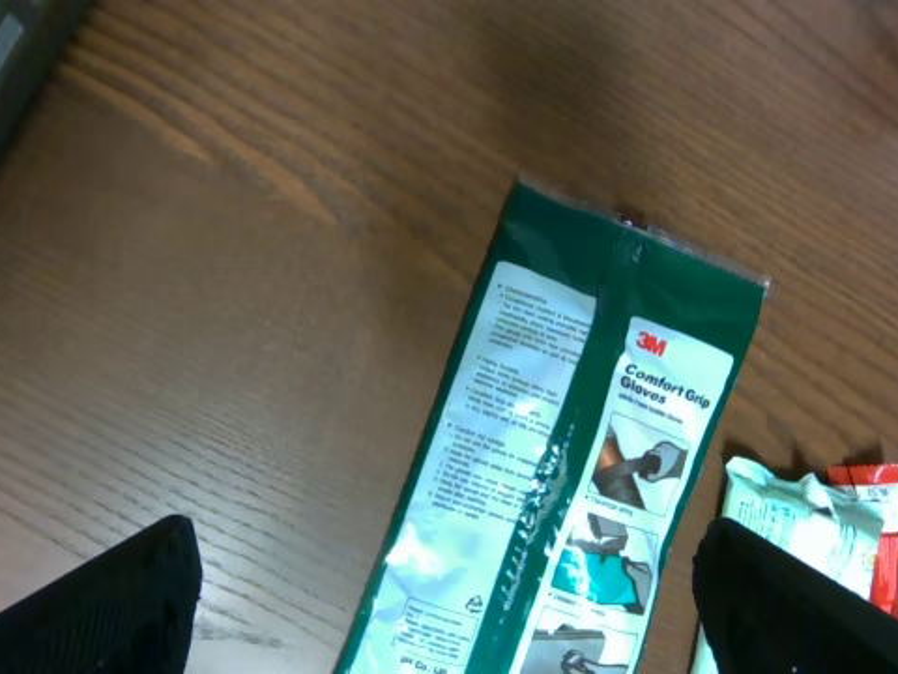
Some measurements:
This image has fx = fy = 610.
From fingertips to the small red sachet located at 872,483, what's the distance, in millimeters?
Answer: approximately 310mm
Which way must you shift to be aligned with the green packet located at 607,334: left or right?
Answer: right
What is the depth value of the green packet, in millimeters?
Answer: approximately 288mm
